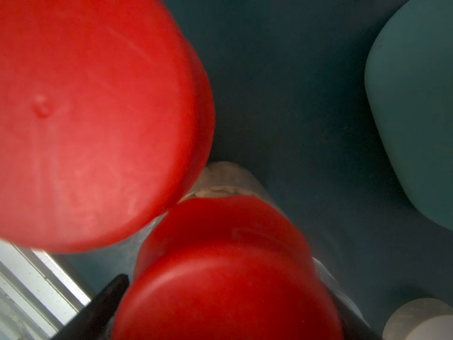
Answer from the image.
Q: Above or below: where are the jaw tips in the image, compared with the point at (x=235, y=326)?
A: Above.
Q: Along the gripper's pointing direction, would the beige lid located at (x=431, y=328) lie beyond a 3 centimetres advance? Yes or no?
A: Yes.
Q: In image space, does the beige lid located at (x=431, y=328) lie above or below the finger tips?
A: Below.
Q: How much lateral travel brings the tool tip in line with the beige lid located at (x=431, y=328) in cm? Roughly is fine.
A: Right: 21 centimetres.
